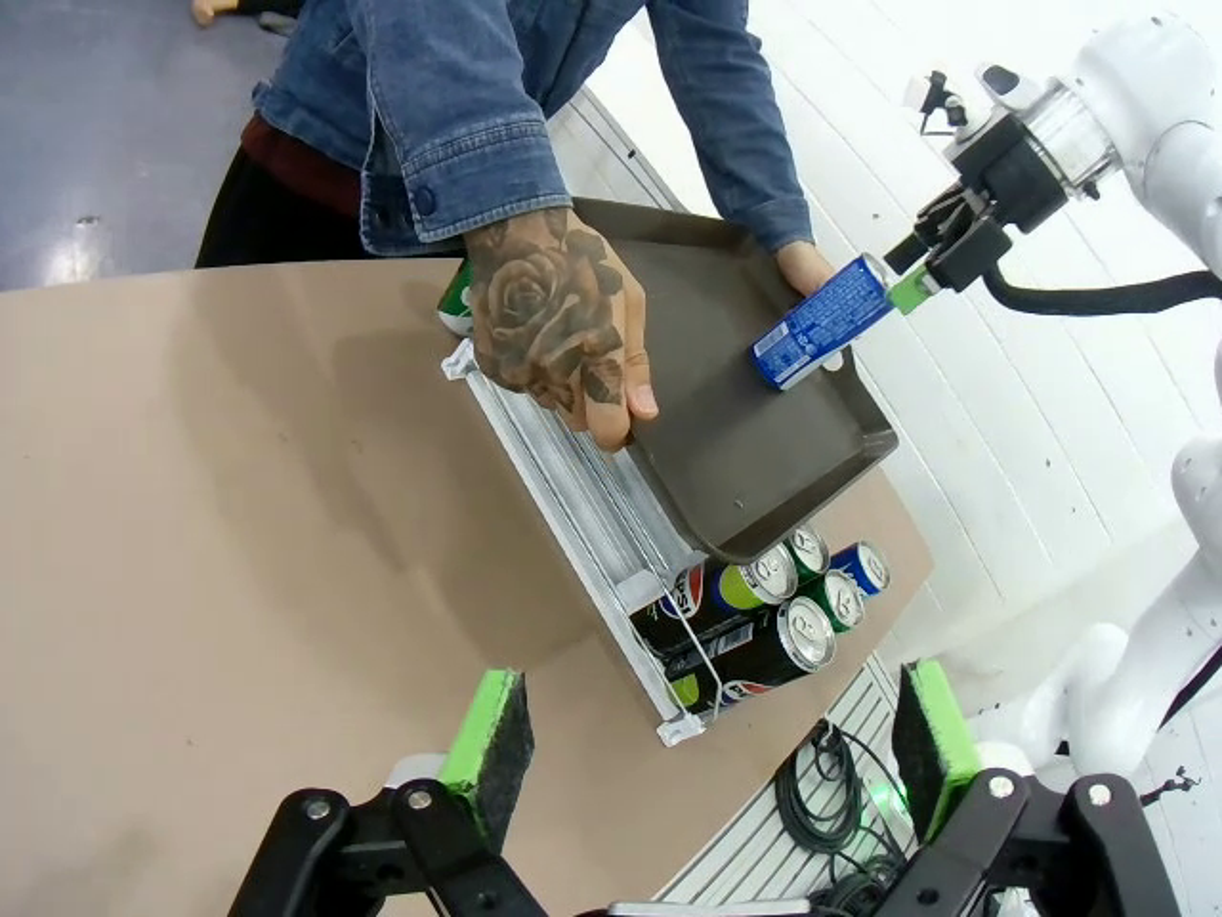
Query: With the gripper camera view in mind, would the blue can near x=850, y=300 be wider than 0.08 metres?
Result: Nope
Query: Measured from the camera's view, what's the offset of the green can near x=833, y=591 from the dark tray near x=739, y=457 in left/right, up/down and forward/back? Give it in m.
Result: 0.085 metres to the right, 0.106 metres down and 0.037 metres forward
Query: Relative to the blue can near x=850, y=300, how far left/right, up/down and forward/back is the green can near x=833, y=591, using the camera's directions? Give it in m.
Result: 0.013 metres to the left, 0.231 metres down and 0.010 metres forward
